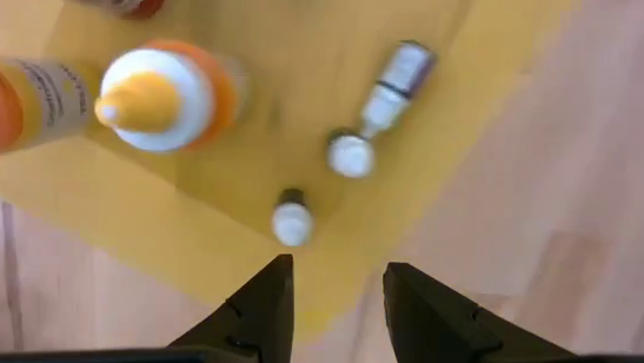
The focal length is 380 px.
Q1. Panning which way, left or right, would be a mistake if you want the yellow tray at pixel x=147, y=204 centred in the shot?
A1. right

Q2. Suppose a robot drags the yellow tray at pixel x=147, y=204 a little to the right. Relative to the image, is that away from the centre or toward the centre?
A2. toward the centre

